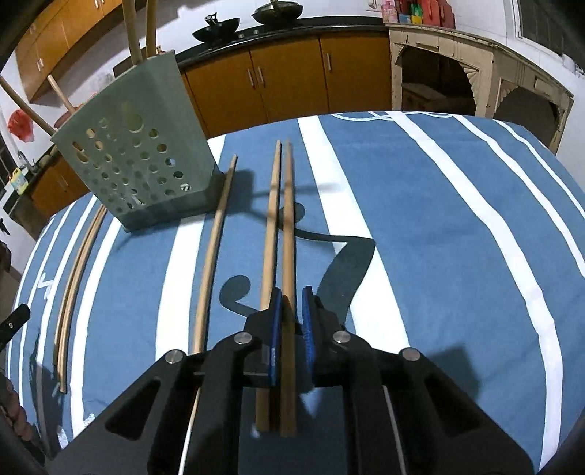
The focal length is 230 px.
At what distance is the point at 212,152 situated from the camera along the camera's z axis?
10.52 inches

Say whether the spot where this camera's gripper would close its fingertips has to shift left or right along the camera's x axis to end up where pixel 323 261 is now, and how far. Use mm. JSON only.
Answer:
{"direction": "right", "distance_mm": 19}

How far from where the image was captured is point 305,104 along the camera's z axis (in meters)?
1.16

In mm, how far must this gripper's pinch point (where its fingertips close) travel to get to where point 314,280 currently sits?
18

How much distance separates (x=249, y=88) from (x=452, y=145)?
1185mm

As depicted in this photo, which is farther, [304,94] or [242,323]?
[304,94]

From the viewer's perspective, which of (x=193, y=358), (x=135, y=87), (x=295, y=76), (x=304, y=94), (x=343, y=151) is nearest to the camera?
(x=193, y=358)

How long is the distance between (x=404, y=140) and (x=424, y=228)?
5.27 inches

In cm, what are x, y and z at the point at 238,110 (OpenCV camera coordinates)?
(-31.3, -74.0, 114.7)

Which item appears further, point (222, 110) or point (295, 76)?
point (222, 110)

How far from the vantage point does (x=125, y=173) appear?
149 millimetres

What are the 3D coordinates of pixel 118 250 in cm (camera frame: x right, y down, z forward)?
(-18.7, 1.4, 18.9)

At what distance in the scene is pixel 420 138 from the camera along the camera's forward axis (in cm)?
22.1

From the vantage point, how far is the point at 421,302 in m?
0.11

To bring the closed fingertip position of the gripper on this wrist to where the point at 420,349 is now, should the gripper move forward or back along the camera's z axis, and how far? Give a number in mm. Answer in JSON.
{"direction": "back", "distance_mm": 31}

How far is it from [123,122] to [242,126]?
128.5 cm

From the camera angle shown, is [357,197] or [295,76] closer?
[357,197]

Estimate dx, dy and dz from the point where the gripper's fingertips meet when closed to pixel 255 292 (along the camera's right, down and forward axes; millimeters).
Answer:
(-24, -2, 9)

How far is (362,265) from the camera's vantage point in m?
0.14

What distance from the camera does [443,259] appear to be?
0.13m

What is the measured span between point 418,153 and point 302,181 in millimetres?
133

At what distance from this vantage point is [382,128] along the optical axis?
243 millimetres

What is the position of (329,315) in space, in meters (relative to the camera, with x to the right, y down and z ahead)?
(0.016, 0.033, 0.091)

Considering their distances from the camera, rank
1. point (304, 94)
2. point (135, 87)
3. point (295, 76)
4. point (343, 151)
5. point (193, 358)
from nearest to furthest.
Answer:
point (193, 358) < point (135, 87) < point (343, 151) < point (295, 76) < point (304, 94)

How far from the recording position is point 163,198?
17.8 cm

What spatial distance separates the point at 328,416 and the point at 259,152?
0.819 ft

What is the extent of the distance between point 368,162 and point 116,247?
0.28 meters
